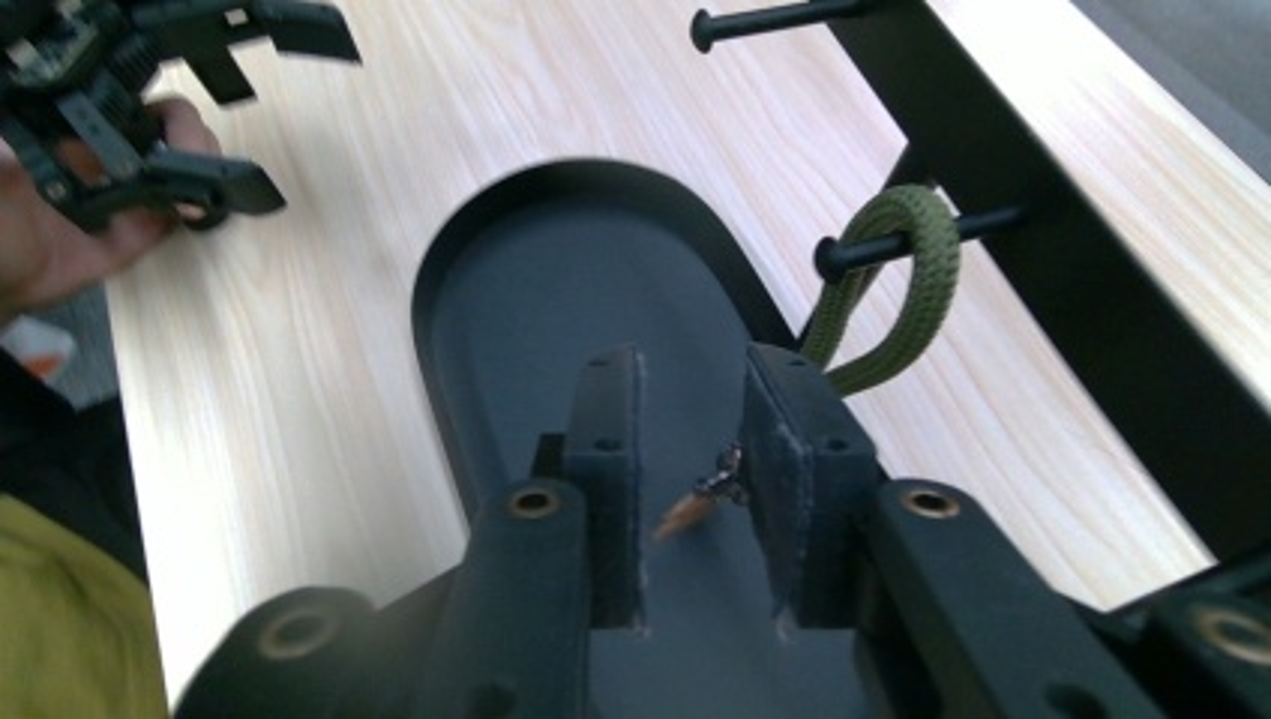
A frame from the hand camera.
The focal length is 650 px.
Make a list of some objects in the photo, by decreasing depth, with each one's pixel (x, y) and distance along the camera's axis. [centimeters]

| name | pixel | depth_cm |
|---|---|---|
| black oval tray | [547, 271] | 32.9 |
| green rope loop | [927, 223] | 11.2 |
| black metal rack | [1200, 432] | 9.8 |

